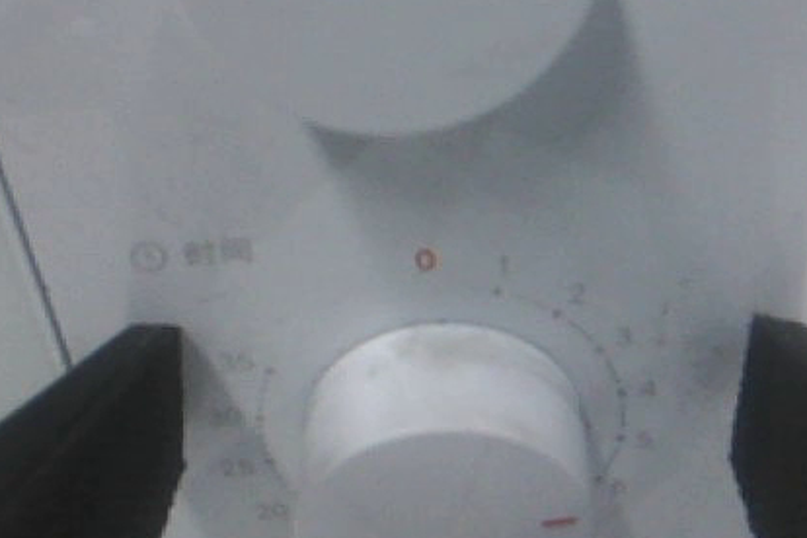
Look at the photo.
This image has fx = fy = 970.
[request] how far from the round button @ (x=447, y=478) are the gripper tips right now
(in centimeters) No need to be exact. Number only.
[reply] 1
